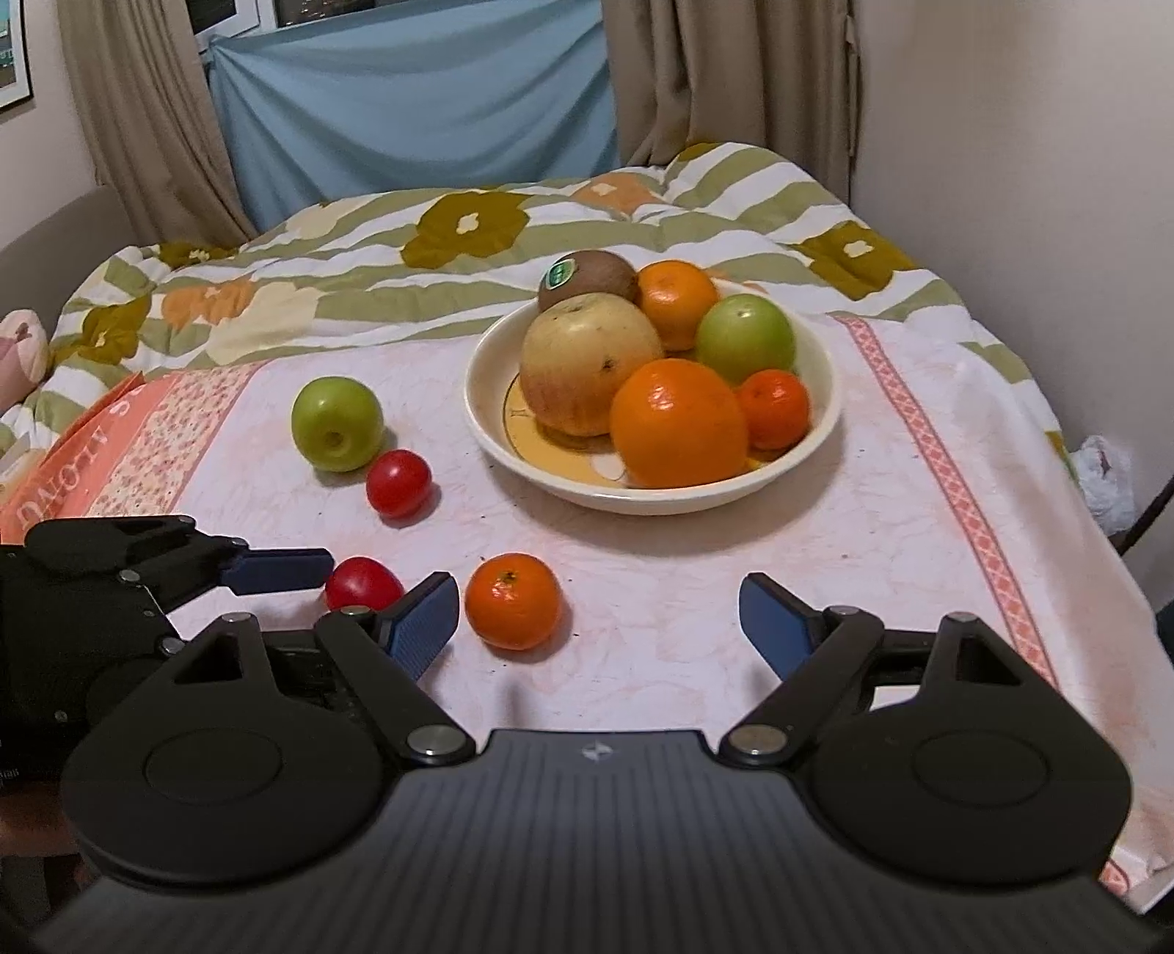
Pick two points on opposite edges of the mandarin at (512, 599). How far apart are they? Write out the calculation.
Actual span ~ 3.8 cm
Edges: (497, 556), (531, 651)
Span in pixels = sqrt((531 - 497)**2 + (651 - 556)**2) = 101 px
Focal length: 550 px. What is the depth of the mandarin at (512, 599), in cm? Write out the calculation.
Distance = focal length * actual span / span in pixels = 550 * 3.8 / 101 = 20.7 cm
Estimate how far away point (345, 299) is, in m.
0.814
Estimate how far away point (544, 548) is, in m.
0.239
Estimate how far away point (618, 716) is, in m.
0.180
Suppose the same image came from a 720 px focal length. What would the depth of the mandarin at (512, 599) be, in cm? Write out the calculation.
Distance = focal length * actual span / span in pixels = 720 * 3.8 / 101 = 27.1 cm
